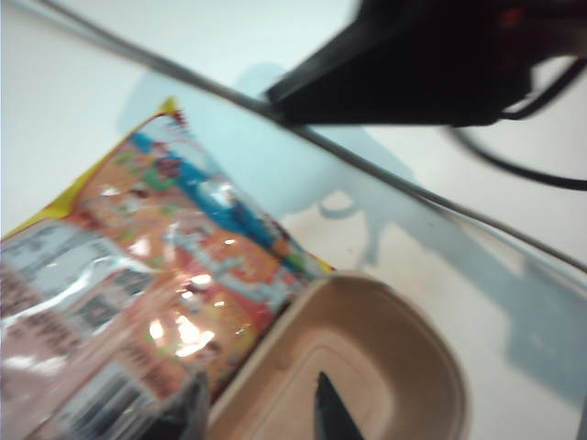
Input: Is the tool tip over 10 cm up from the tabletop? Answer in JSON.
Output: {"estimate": true}
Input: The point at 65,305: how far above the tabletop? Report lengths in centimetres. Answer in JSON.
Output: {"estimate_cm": 6.1}
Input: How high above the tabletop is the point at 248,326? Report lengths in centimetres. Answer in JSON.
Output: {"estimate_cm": 5.6}
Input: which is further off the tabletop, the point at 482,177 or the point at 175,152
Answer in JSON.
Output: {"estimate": "point at 175,152"}
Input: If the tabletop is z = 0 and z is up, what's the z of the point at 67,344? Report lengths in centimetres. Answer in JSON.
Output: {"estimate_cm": 6.0}
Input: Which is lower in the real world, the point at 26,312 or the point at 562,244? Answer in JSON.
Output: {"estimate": "point at 562,244"}
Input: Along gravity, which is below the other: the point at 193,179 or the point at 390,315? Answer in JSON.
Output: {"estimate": "point at 390,315"}
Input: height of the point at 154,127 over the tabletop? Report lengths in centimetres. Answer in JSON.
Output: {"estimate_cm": 5.9}
